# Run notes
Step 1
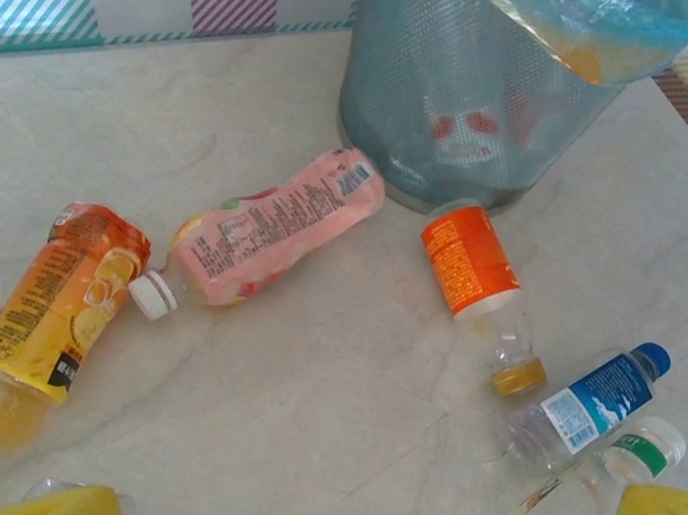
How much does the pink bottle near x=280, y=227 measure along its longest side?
20.4 cm.

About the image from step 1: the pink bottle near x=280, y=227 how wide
6.2 cm.

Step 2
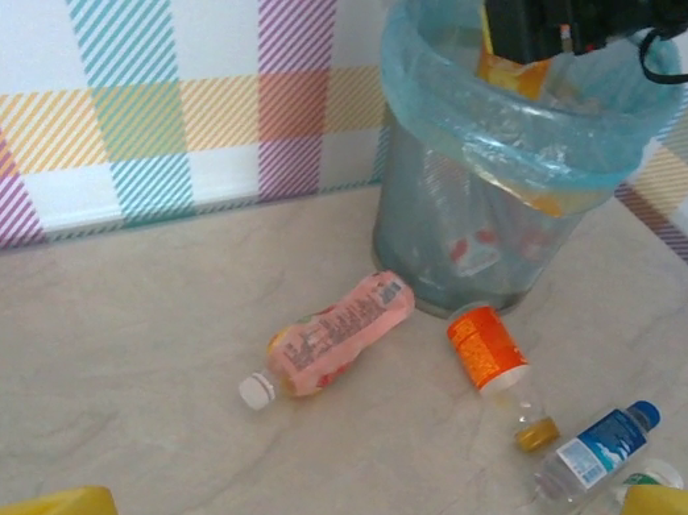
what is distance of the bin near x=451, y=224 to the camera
49.9 cm.

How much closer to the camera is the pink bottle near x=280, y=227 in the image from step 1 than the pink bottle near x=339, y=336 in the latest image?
13.1 cm.

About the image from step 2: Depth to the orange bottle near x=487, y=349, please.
52.5 cm.

